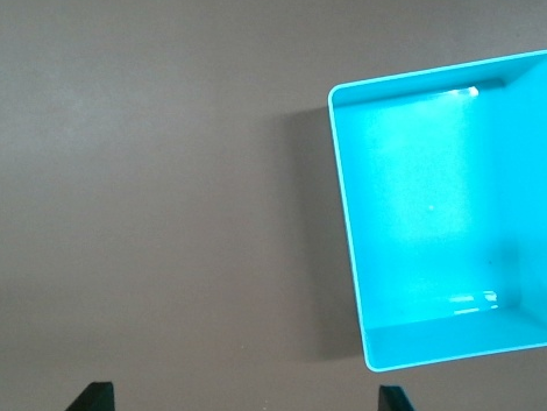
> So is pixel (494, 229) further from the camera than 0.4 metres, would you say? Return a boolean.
True
